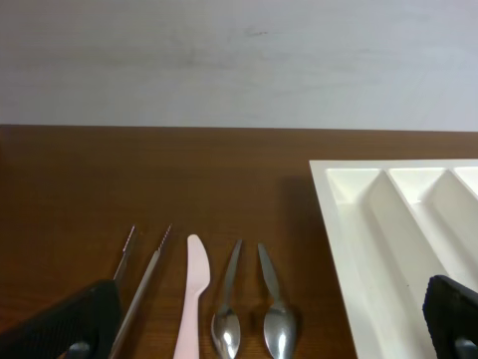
If something is placed just left of the thin metal utensil at x=139, y=292 in the picture, is it on the side of the thin metal utensil at x=139, y=292 that faces the spoon at x=279, y=328?
Answer: no
Does moving the thin metal utensil at x=139, y=292 rightward, as the camera sees it, eat into the gap between it and the spoon at x=279, y=328?
Answer: yes
